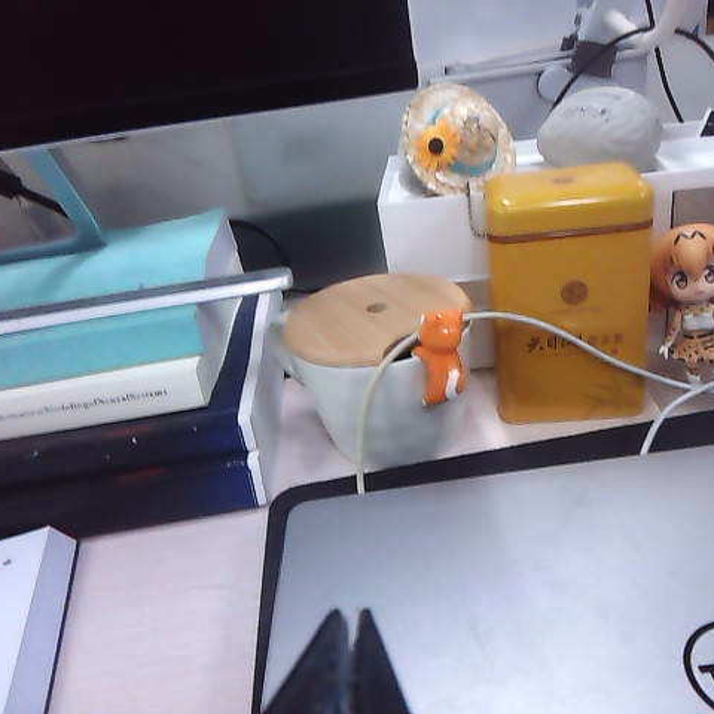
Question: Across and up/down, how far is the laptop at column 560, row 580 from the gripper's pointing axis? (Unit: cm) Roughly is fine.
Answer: Right: 6 centimeters, down: 12 centimeters.

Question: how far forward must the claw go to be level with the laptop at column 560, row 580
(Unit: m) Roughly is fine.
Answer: 0.11 meters.

